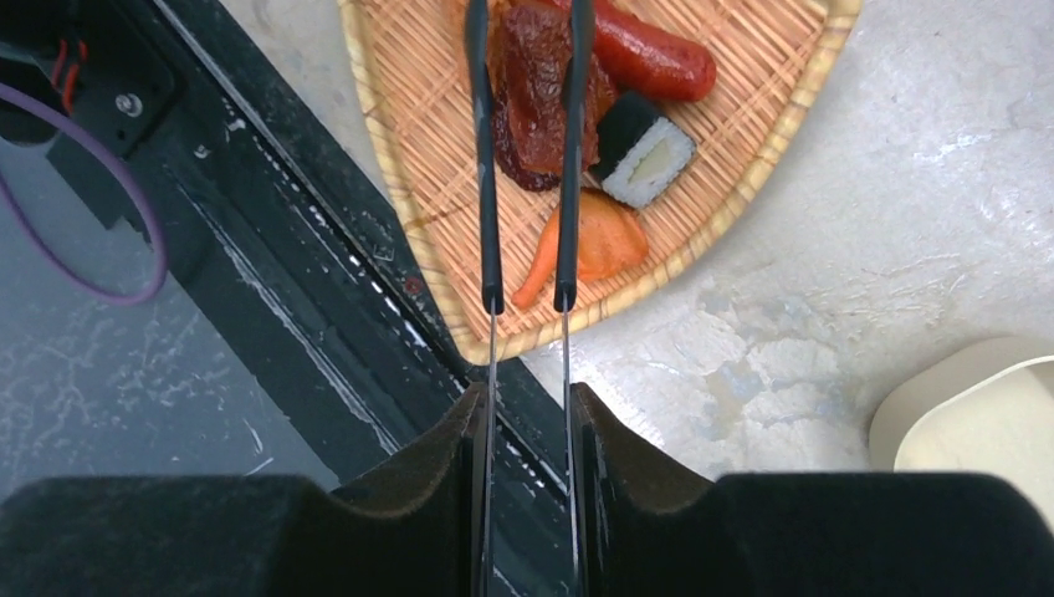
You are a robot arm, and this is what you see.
The straight-line distance between the wicker tray at pixel (773, 40) and the food at pixel (645, 148) is 0.07 m.
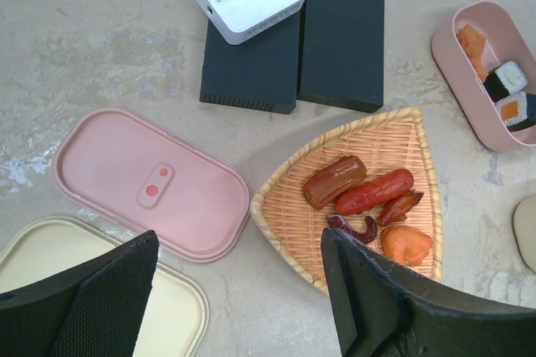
The straight-line distance between the red sausage at pixel (390, 185) and the wicker tray at pixel (383, 137) is 0.06 m.
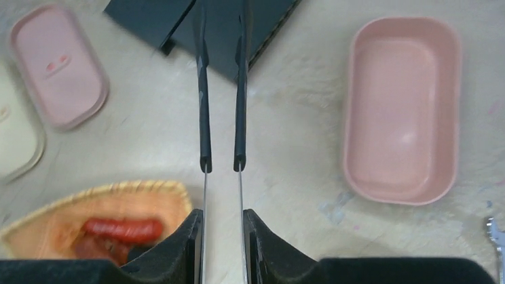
The straight-line distance between the food at pixel (132, 232) and the wicker tray at pixel (39, 237) is 0.12 m.
